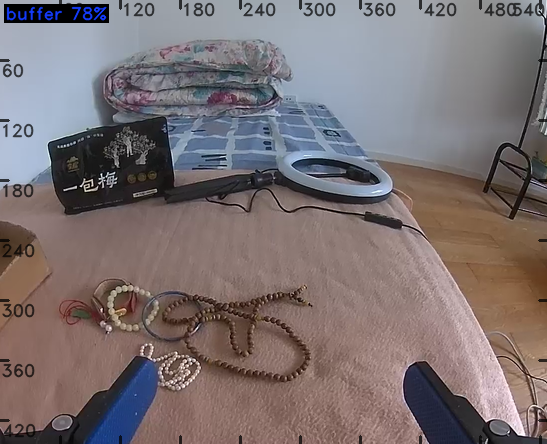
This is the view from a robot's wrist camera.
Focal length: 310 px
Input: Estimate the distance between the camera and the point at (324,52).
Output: 57.2 inches
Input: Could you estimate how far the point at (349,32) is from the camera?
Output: 54.5 inches
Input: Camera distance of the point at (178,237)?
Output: 17.8 inches
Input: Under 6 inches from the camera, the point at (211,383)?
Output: no
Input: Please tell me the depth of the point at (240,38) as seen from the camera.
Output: 55.4 inches
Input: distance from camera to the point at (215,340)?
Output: 11.8 inches
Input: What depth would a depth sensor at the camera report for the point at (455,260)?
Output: 39.8 inches
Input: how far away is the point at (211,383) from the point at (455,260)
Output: 41.8 inches
